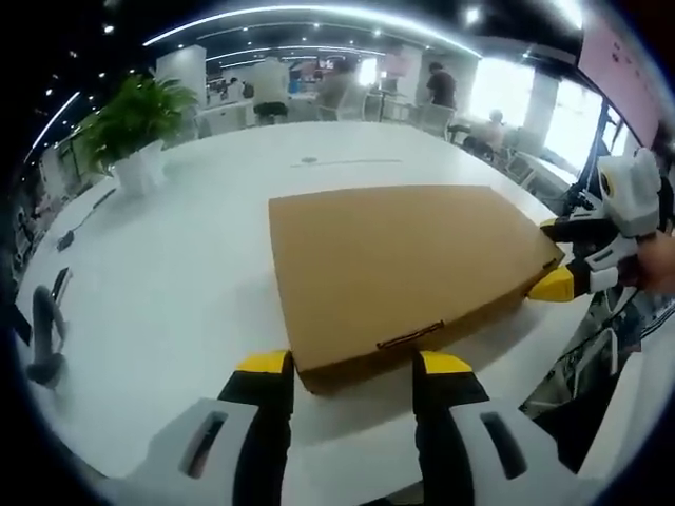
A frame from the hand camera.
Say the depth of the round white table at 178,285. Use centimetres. 21.8 cm
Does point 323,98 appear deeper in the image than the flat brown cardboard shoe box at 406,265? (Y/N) Y
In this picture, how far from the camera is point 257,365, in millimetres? 91 mm
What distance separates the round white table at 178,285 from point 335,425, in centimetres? 23.9 cm
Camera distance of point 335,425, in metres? 0.139 m
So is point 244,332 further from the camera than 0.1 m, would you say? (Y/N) Y
